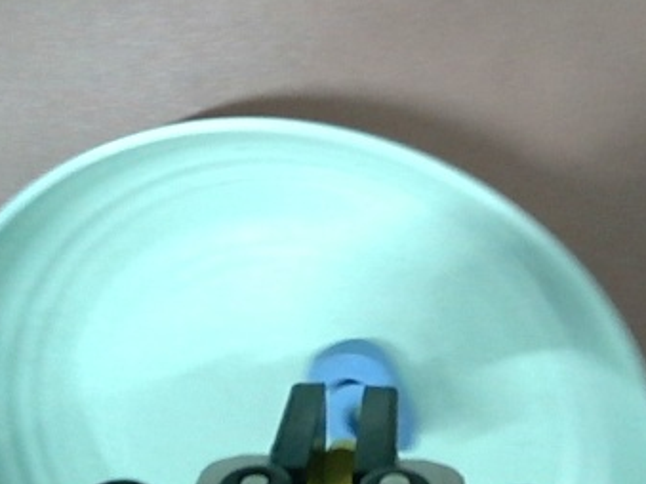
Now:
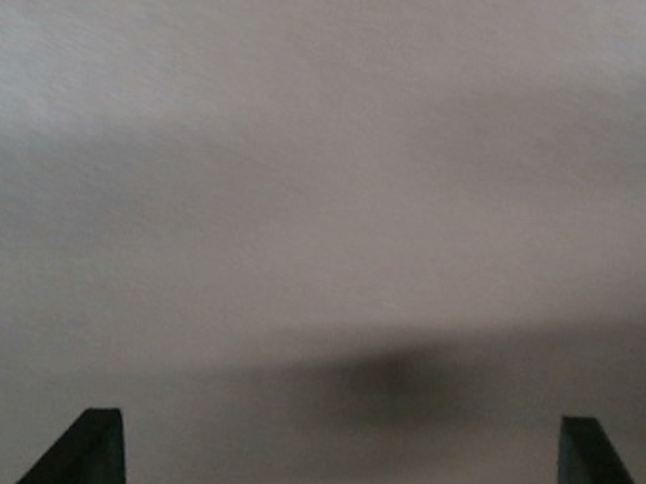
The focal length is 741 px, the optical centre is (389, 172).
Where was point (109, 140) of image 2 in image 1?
out of view
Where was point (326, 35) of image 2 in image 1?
out of view
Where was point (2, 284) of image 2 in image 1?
out of view
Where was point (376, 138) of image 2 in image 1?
out of view
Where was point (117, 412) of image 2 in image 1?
on the gripper
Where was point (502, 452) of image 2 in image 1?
out of view
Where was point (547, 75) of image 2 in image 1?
out of view
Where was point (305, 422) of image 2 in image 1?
out of view
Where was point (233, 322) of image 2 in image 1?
out of view
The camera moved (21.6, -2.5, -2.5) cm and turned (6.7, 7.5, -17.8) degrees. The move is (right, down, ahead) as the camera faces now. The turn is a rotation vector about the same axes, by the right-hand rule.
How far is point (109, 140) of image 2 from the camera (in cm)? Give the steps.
Match in image 1: out of view, so can't triangulate
Depth ≈ 21.0 cm
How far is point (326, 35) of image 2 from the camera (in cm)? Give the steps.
Match in image 1: out of view, so can't triangulate
Depth ≈ 20.6 cm
